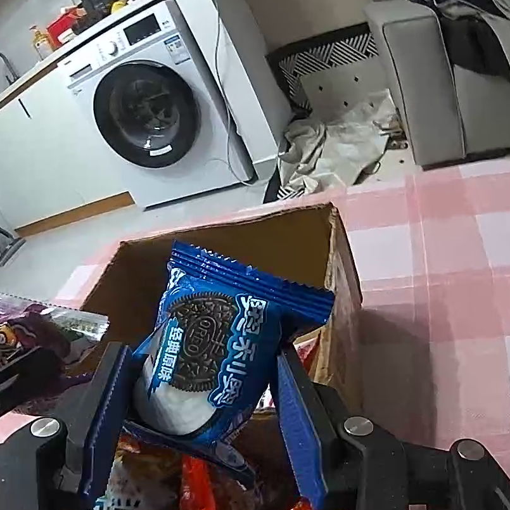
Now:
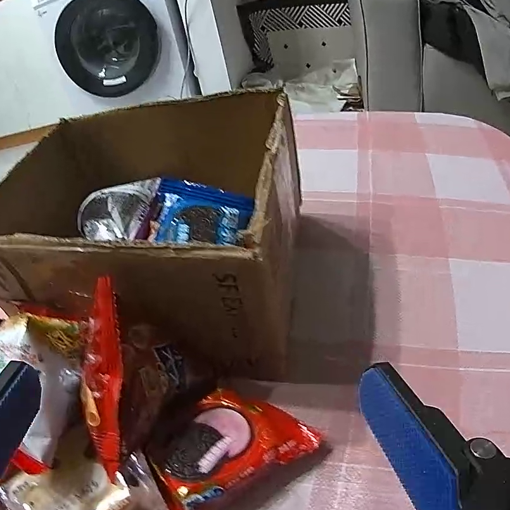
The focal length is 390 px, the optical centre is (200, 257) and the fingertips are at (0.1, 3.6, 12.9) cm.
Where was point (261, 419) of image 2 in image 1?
out of view
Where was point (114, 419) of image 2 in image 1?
out of view
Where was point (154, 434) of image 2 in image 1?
out of view
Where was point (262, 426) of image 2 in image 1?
out of view
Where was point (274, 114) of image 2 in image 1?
[328, 239]
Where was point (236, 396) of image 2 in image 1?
[315, 508]
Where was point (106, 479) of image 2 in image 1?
out of view
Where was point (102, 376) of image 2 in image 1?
out of view
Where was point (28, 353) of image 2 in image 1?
[127, 487]
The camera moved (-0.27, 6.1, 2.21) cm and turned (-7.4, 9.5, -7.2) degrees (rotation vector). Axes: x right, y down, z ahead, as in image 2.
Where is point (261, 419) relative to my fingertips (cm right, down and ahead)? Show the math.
Match in image 1: out of view, so can't triangulate
Estimated depth ≈ 21.0 cm
Right of the camera ≈ 3.6 cm
Down from the camera ≈ 9.4 cm
Offset = (right, down, depth) - fingertips = (3.6, 9.4, 21.0) - (0.1, 3.6, 12.9) = (3.5, 5.8, 8.1) cm
Between the fingers? no
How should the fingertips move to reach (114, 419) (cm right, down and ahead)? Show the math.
Match in image 1: out of view, so can't triangulate
Estimated depth ≈ 18.2 cm
Right of the camera ≈ -4.3 cm
Down from the camera ≈ 8.2 cm
Offset = (right, down, depth) - fingertips = (-4.3, 8.2, 18.2) - (0.1, 3.6, 12.9) = (-4.4, 4.6, 5.3) cm
Between the fingers? no
